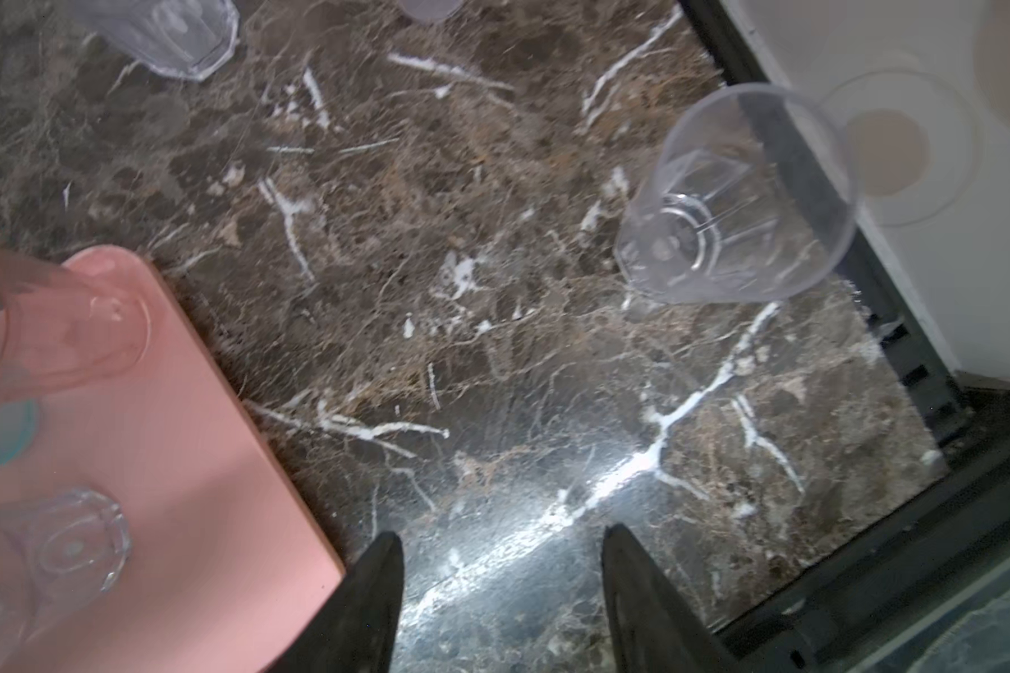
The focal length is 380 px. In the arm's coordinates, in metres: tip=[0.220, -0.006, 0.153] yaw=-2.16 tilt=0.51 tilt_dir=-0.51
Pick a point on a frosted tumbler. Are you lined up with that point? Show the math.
Frosted tumbler: pixel (178, 36)
Going straight down, the gripper lands at: (511, 429)
Gap right in the picture ≈ -0.194 m
Gap up in the picture ≈ 0.220 m
Picture right, in the arm's axes = (cos(yaw), sin(yaw)) = (cos(-2.16), sin(-2.16)) = (-0.556, -0.831)
Picture up, in the arm's axes = (-sin(yaw), cos(yaw)) = (0.831, -0.556)
Move = gap right · picture right + gap up · picture up = -0.194 · (-0.556, -0.831) + 0.220 · (0.831, -0.556) = (0.291, 0.039) m
New position = tip + move = (0.220, -0.006) + (0.291, 0.039) = (0.511, 0.033) m
Distance to move = √(0.291² + 0.039²) = 0.294 m
Lined up (within 0.02 m)? 0.294 ≥ 0.02, so no
